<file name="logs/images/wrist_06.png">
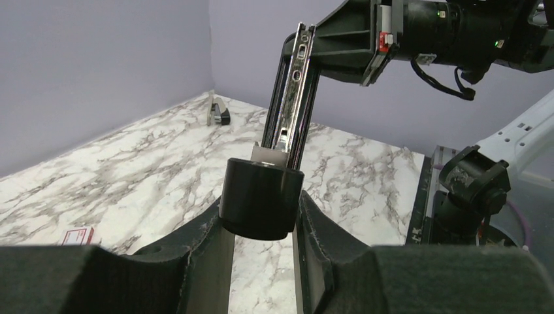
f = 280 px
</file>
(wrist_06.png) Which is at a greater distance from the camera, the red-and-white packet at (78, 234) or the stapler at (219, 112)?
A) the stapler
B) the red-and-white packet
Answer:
A)
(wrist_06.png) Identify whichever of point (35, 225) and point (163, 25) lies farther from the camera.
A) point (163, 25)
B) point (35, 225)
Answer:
A)
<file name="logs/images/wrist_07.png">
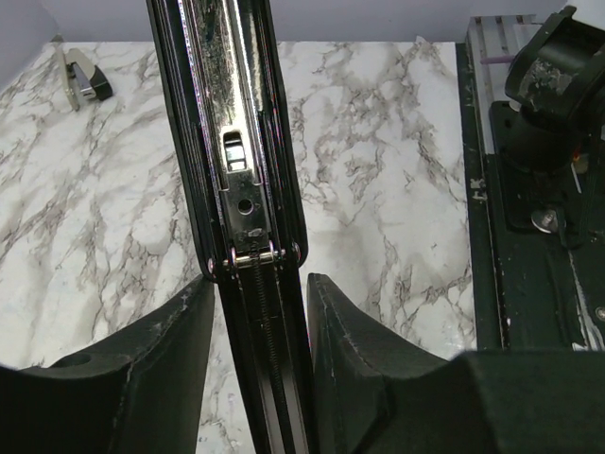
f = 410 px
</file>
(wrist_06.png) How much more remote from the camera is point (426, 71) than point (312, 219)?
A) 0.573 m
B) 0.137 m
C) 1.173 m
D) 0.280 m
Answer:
A)
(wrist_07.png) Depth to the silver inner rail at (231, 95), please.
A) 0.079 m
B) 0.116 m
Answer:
B)
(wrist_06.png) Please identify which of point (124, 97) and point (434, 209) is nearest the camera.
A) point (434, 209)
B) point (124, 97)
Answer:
A)
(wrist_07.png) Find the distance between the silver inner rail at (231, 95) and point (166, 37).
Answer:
0.025 m
